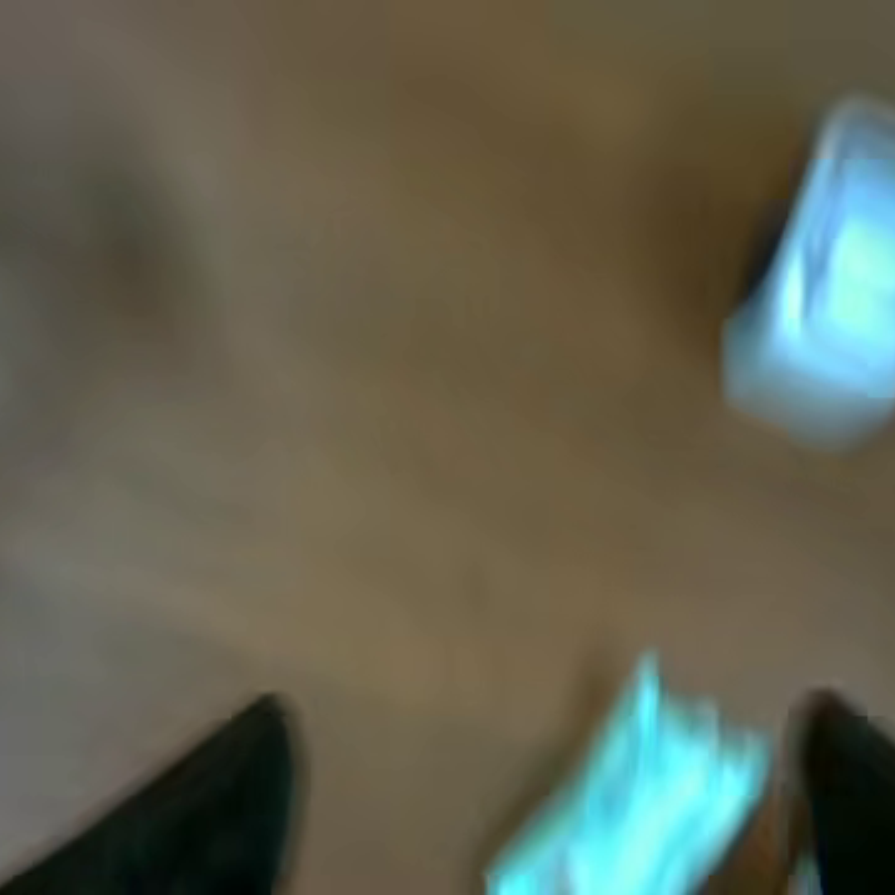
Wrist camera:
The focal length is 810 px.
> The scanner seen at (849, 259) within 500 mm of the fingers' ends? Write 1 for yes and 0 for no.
1
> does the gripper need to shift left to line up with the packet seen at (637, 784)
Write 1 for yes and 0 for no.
0
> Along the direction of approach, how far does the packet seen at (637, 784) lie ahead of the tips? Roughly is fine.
Estimated 21 cm.
